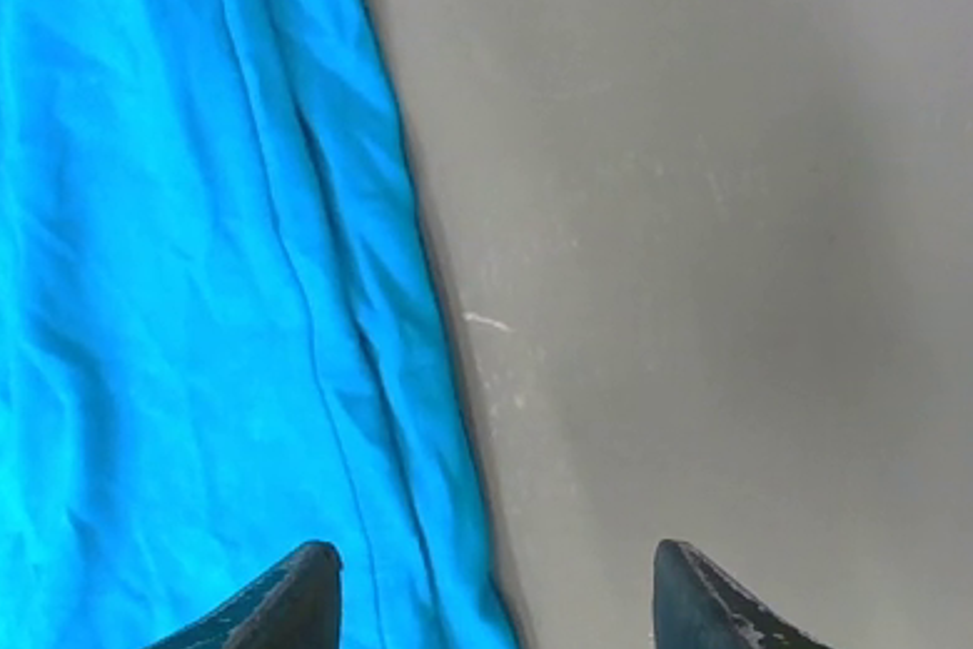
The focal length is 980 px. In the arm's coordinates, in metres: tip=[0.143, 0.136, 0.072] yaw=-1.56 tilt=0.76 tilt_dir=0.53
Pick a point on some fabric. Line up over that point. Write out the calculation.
Fabric: pixel (106, 23)
Going straight down, the gripper lands at: (625, 465)
Gap right in the image ≈ -0.120 m
Gap up in the image ≈ 0.092 m
Image right, in the arm's axes = (cos(yaw), sin(yaw)) = (cos(-1.56), sin(-1.56)) = (0.011, -1.000)
Image up, in the arm's axes = (-sin(yaw), cos(yaw)) = (1.000, 0.011)
Move = gap right × image right + gap up × image up = -0.120 × (0.011, -1.000) + 0.092 × (1.000, 0.011) = (0.091, 0.121) m
Target = tip + move = (0.143, 0.136) + (0.091, 0.121) = (0.234, 0.257) m
Length of the move = √(0.091² + 0.121²) = 0.151 m
Lined up before the move (within 0.02 m)? 0.151 ≥ 0.02, so no
